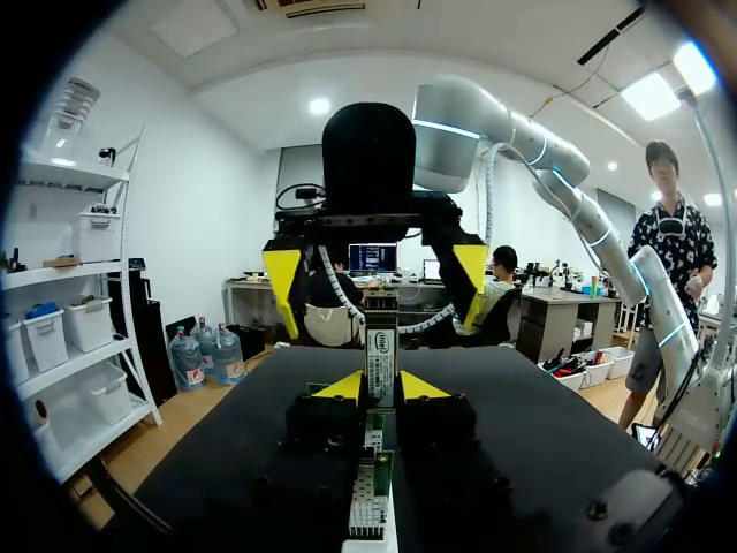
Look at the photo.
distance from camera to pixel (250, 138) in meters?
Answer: Approx. 2.43 meters
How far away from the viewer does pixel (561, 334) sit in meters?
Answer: Approx. 1.55 meters
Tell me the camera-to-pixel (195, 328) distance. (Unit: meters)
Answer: Approx. 1.63 meters
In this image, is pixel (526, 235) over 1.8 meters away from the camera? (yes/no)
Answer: Yes
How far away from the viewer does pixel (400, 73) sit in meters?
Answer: Approx. 1.44 meters
